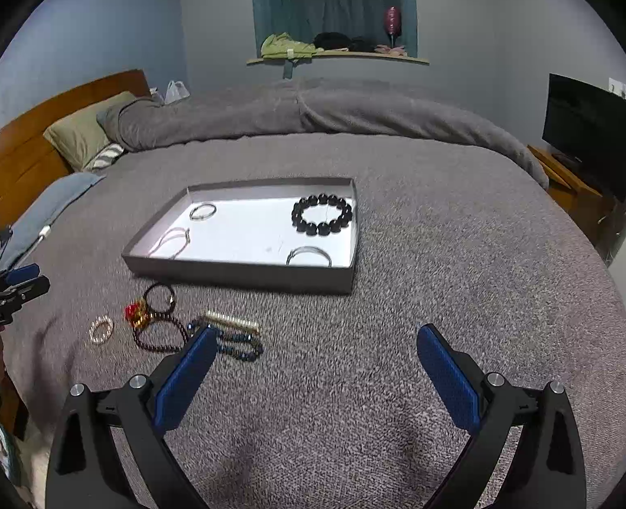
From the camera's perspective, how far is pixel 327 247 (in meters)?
0.289

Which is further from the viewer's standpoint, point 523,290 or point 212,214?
point 212,214

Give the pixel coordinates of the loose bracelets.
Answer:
[163, 318]

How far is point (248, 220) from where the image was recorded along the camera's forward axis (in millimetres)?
351

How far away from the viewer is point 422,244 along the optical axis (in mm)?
276

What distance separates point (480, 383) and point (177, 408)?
104 mm

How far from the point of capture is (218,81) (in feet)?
6.168

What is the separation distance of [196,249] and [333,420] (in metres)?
0.265

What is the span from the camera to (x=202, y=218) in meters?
0.368

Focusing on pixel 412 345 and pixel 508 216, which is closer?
pixel 412 345

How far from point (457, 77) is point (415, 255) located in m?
2.365

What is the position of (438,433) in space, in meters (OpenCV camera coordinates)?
(0.091, 0.130, 0.129)

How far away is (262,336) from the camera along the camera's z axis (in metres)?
0.205

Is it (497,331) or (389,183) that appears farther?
(389,183)

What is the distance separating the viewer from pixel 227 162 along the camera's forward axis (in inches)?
22.38

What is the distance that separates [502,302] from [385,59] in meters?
2.297

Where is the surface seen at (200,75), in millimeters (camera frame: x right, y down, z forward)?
(-1121, -1790, 1832)

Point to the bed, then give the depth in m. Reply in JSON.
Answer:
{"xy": [439, 237], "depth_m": 0.283}

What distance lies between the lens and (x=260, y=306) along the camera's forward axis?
230 millimetres

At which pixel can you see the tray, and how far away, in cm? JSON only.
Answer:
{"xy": [244, 274], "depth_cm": 23.6}
